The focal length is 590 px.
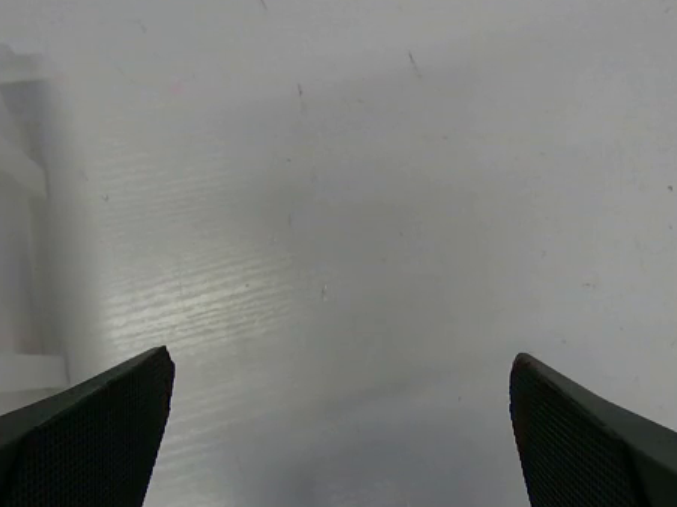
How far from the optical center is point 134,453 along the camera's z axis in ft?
0.409

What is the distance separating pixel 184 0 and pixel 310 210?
0.419ft

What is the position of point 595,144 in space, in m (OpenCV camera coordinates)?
(0.144, -0.061, 0.326)

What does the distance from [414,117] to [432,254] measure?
0.245ft

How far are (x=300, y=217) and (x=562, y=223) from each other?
0.141 m

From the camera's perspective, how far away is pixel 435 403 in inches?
11.40

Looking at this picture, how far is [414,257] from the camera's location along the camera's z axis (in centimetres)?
30.2

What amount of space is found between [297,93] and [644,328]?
0.225m

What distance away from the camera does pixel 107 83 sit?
0.988ft

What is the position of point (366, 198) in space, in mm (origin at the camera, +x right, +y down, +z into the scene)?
(15, -28, 305)

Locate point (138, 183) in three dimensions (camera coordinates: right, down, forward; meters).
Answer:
(-0.098, -0.034, 0.294)

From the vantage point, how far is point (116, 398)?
117mm

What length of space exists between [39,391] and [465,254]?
0.691 ft

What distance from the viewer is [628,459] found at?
79 millimetres

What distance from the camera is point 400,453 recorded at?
11.15 inches

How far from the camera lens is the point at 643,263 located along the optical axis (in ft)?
1.037

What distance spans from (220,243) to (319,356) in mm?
74

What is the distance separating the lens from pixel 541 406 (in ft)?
0.387
